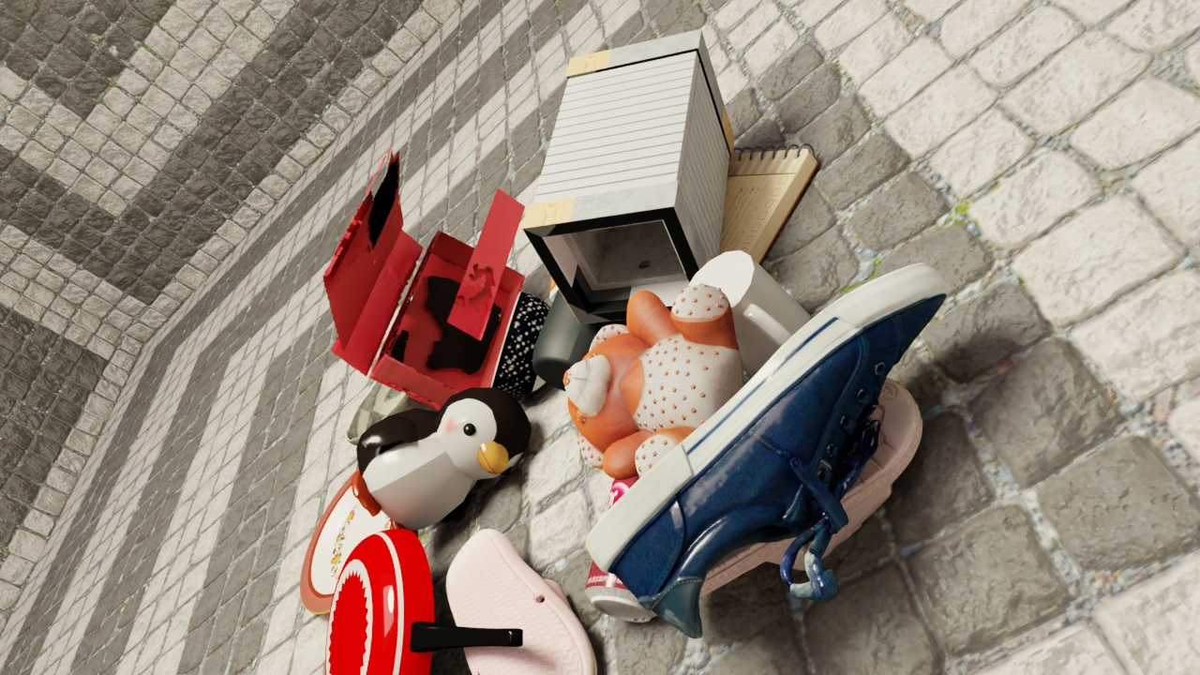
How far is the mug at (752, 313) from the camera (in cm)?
72.5
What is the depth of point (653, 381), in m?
0.65
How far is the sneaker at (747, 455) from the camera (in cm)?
54.5
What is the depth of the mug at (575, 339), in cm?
91.1
